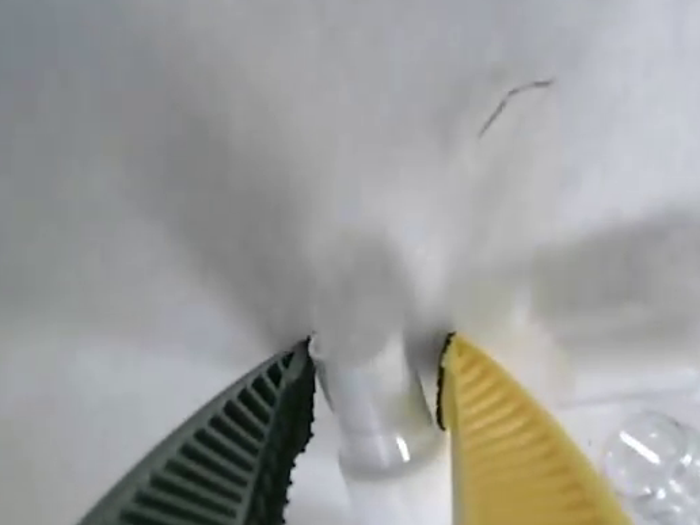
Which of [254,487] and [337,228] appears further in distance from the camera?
[337,228]

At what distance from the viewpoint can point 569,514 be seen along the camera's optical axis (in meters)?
0.085

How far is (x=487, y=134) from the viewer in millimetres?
116

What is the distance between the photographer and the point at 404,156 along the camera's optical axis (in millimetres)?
117

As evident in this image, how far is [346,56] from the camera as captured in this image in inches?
4.31

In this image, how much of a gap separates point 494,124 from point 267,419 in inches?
2.68

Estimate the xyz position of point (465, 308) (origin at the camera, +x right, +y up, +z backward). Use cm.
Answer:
(2.4, -1.0, -12.7)

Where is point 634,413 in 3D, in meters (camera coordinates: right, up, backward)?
(0.062, -0.033, -0.132)

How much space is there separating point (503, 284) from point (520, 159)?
26 mm

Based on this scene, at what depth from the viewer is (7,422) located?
5.26 inches

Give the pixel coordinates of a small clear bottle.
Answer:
[672, 475]

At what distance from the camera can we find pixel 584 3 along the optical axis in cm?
10.7

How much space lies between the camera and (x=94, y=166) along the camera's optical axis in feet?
0.378

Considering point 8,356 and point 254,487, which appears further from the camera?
point 8,356

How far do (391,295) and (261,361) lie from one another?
32 mm

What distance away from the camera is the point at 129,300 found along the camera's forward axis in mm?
125

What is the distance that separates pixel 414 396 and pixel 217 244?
0.051 m
